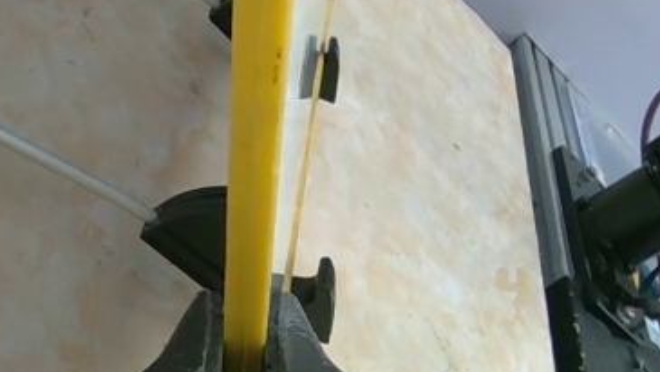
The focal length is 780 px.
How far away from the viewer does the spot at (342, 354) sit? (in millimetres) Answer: 315
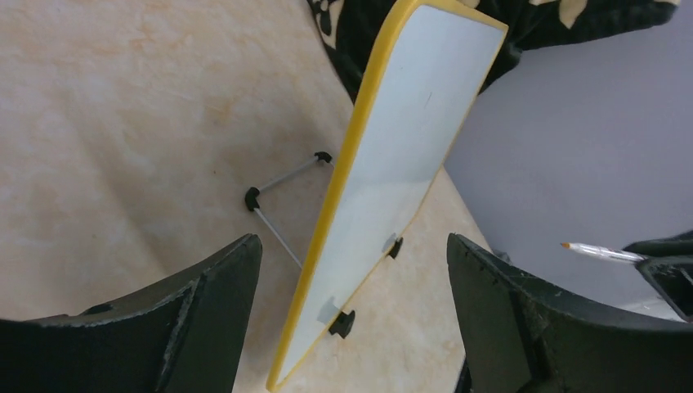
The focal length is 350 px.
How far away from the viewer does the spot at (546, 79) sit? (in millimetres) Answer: 734
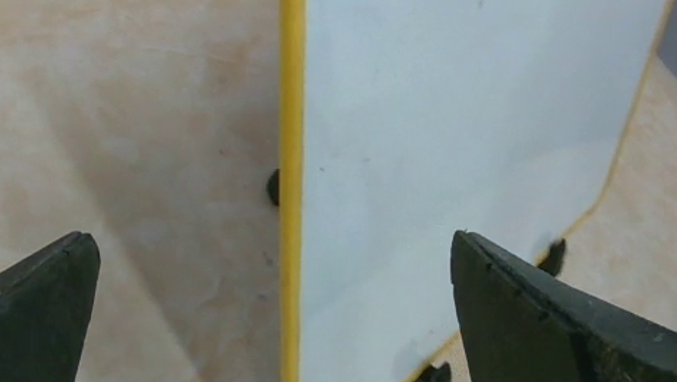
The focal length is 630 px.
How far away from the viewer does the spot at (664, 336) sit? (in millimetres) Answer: 90
